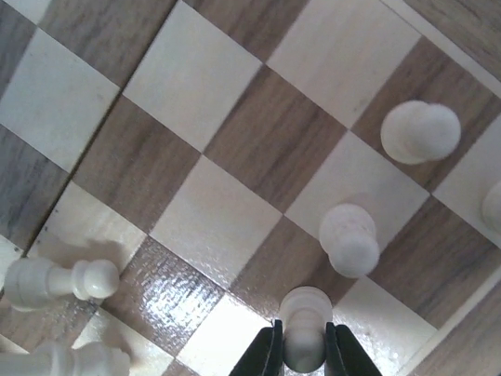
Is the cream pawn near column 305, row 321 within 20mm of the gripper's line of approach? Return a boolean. True
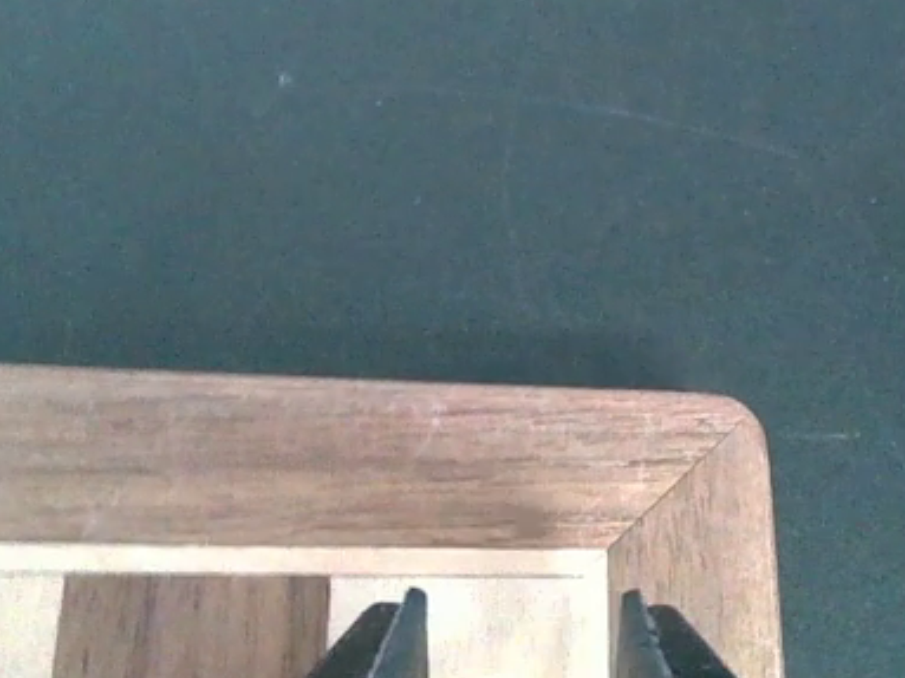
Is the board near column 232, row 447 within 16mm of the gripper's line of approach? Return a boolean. False
